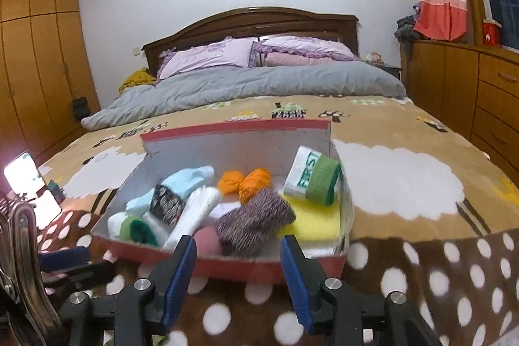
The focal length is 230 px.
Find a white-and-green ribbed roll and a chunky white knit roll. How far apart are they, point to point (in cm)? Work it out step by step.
White-and-green ribbed roll: at (313, 176), depth: about 21.8 cm
Chunky white knit roll: at (198, 209), depth: about 23.2 cm
Gap in the image plane: about 12.0 cm
Depth gap = 23.2 - 21.8 = 1.4 cm
Total distance = sqrt(gap in the image plane^2 + depth gap^2) = sqrt(12.0^2 + 1.4^2) = 12.1 cm
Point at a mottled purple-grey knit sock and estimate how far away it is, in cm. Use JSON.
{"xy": [253, 220], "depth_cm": 18.5}
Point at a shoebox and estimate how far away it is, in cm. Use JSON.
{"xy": [239, 268], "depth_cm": 18.4}
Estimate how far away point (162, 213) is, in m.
0.241
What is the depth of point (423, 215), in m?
0.220
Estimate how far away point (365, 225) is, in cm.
22.8
